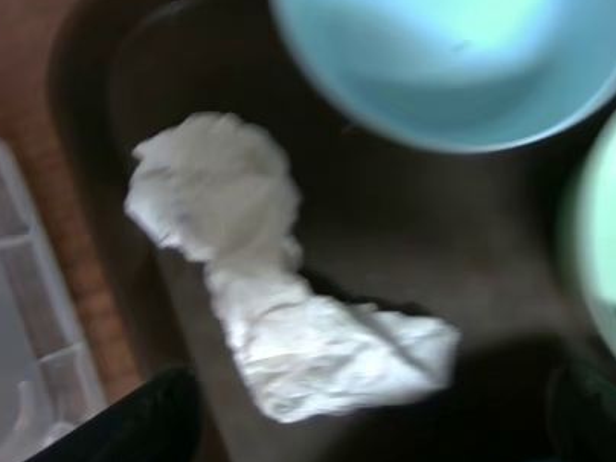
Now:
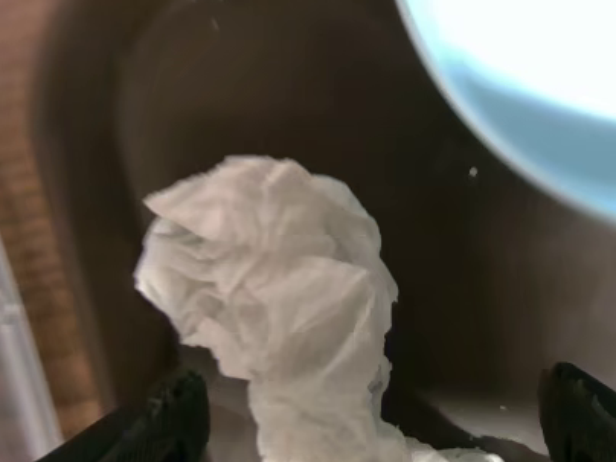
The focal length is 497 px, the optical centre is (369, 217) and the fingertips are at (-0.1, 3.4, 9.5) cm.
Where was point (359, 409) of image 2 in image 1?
[274, 269]
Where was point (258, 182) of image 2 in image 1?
[208, 129]
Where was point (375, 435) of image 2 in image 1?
[285, 284]
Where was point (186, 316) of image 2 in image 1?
[163, 225]
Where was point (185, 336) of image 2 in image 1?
[162, 239]
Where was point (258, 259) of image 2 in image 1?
[210, 178]
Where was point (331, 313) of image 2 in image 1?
[255, 207]
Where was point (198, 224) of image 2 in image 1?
[171, 160]
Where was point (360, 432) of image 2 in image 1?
[276, 281]
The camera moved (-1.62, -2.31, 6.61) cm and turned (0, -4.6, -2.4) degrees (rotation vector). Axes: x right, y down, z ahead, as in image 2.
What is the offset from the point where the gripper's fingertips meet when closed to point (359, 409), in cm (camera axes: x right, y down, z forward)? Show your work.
Same point in image 1: (274, 269)
Lens distortion: small
With the camera's turn undone = (274, 269) rotated by (0, 4.6, 2.4) degrees = (313, 265)
Parallax in y = 265 − 409 = -144 px
Pixels from centre = 265 − 217 = 48 px
Depth = (focal length × move down − pixels from centre × move ahead) / parallax = (497 × (-2.31) − 48 × 6.61) / (-144) = (-1148.07 − 317.28) / (-144) = -1465.35 / (-144) = 10.2 cm
Right of the camera = (x − centre x) × depth / focal length = (359 − 369) × 10.2 / 497 = -0.2 cm
Down from the camera = (y − centre y) × depth / focal length = (409 − 217) × 10.2 / 497 = 3.9 cm
From the fingertips = (right, down, depth) − fingertips = (-0.2, 3.9, 10.2) − (-0.1, 3.4, 9.5) = (-0.1, 0.5, 0.7) cm
If I closed now, would that point be between the fingertips? yes
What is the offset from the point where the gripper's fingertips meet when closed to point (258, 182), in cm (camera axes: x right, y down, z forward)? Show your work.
Same point in image 1: (208, 129)
Lens distortion: small
With the camera's turn undone = (208, 129) rotated by (0, 4.6, 2.4) degrees = (255, 125)
Parallax in y = 125 − 182 = -57 px
Pixels from centre = 125 − 217 = -92 px
Depth = (focal length × move down − pixels from centre × move ahead) / parallax = (497 × (-2.31) − (-92) × 6.61) / (-57) = (-1148.07 − (-608.12)) / (-57) = -539.95 / (-57) = 9.5 cm
Right of the camera = (x − centre x) × depth / focal length = (258 − 369) × 9.5 / 497 = -2.1 cm
Down from the camera = (y − centre y) × depth / focal length = (182 − 217) × 9.5 / 497 = -0.7 cm
From the fingertips = (right, down, depth) − fingertips = (-2.1, -0.7, 9.5) − (-0.1, 3.4, 9.5) = (-2.0, -4.1, 0.0) cm
If I closed now, would that point be between the fingertips? no
